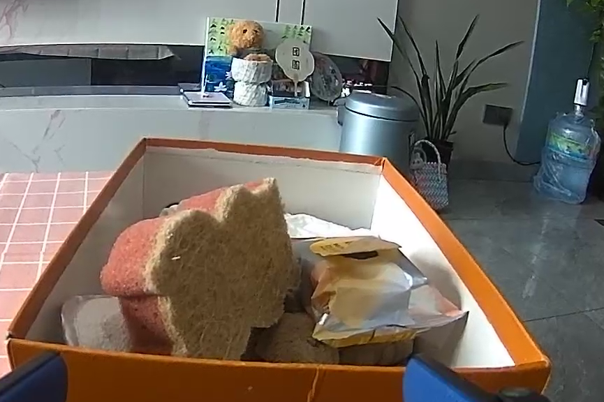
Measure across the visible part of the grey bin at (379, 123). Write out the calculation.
Real size ≈ 25.9 cm
Edge pixels: (338, 120), (416, 139)
Size in the image = √((416 − 338)² + (139 − 120)²) = 80 px
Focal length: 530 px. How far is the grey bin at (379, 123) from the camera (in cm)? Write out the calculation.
Distance = focal length × real size / size in the image = 530 × 25.9 / 80 = 171.6 cm
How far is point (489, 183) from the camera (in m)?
2.200
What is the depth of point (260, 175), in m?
0.448
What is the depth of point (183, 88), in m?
1.867
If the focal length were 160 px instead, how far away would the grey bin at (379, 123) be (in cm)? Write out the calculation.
Distance = focal length × real size / size in the image = 160 × 25.9 / 80 = 51.8 cm
